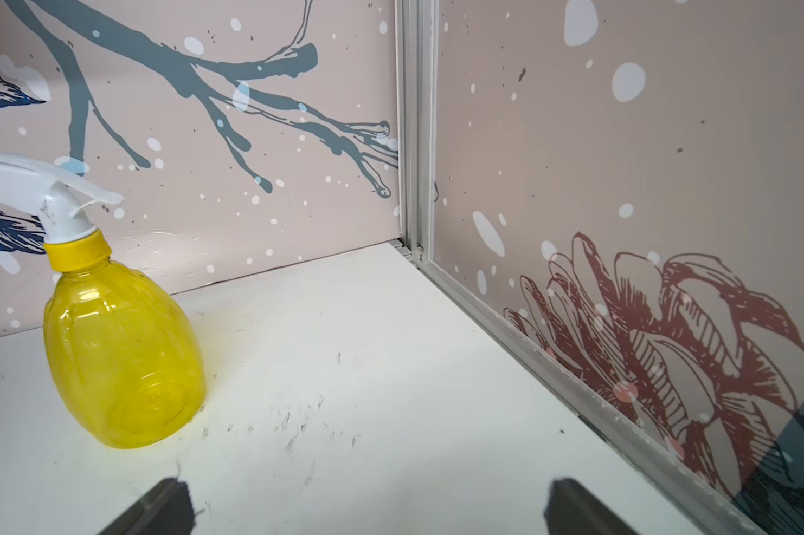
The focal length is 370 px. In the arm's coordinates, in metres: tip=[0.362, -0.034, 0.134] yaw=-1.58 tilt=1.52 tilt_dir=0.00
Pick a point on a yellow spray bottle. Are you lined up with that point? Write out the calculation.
Yellow spray bottle: pixel (124, 354)
Spot straight below the gripper: below the picture
Offset right in the picture ≈ -0.160 m
Offset up in the picture ≈ 0.124 m
Picture right, in the arm's axes = (cos(yaw), sin(yaw)) = (cos(-1.58), sin(-1.58)) = (-0.009, -1.000)
Picture up, in the arm's axes = (-sin(yaw), cos(yaw)) = (1.000, -0.009)
Move = offset right · picture right + offset up · picture up = -0.160 · (-0.009, -1.000) + 0.124 · (1.000, -0.009) = (0.125, 0.159) m
New position = tip + move = (0.362, -0.034) + (0.125, 0.159) = (0.487, 0.125) m
Length of the move = √(0.125² + 0.159²) = 0.202 m
Lined up (within 0.02 m)? 0.202 ≥ 0.02, so no
